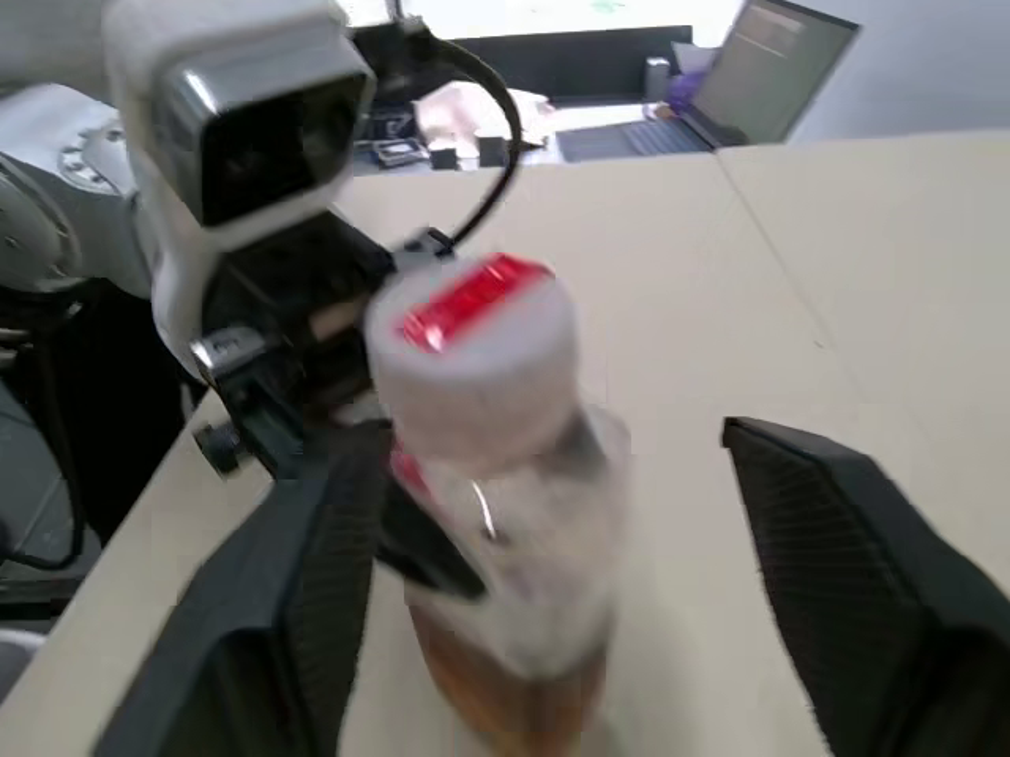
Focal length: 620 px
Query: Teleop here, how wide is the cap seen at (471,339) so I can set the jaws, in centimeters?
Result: ~3.5 cm
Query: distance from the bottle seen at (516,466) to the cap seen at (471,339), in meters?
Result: ~0.024 m
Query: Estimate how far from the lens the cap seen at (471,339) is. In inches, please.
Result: ~3.9 in
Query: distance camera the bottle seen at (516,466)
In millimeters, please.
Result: ~109 mm
